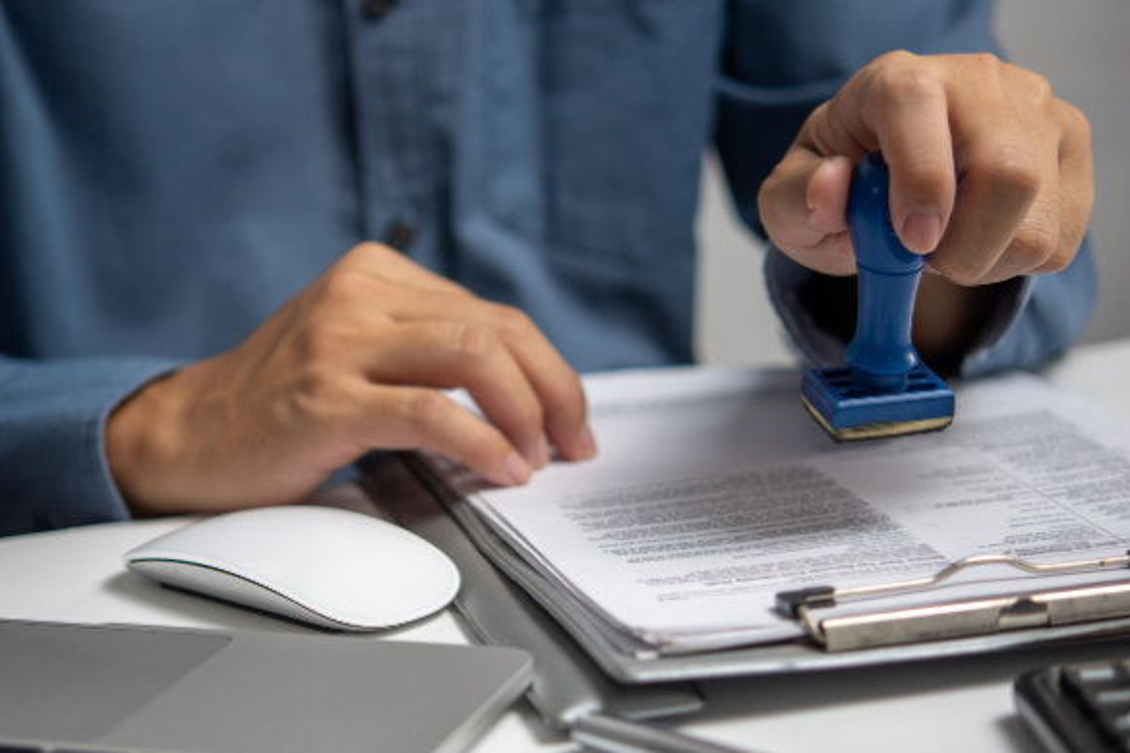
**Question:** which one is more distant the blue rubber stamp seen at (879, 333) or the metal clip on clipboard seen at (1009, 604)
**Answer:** The blue rubber stamp is deeper.

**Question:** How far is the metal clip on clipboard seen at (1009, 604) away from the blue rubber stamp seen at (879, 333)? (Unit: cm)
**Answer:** I get 10.4 cm.

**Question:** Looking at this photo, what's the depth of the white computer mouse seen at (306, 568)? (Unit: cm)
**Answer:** The white computer mouse seen at (306, 568) sits about 48.3 cm away.

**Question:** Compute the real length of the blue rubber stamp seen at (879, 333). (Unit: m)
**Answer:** It measures roughly 0.086 m.

